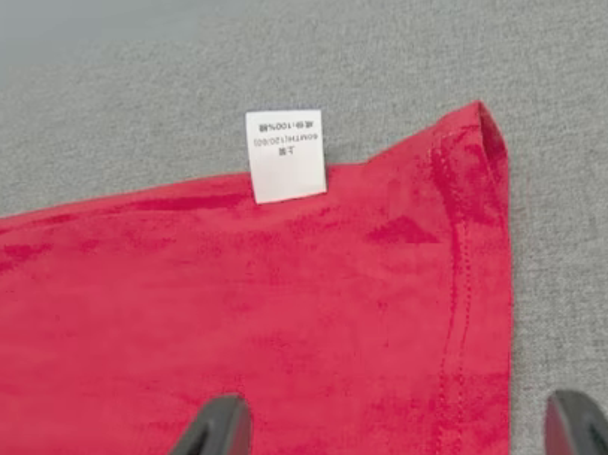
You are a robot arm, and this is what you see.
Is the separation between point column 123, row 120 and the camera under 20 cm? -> No
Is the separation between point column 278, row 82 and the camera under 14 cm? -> No
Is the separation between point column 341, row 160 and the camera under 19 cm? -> No
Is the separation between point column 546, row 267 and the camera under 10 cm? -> No
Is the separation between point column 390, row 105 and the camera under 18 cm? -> No
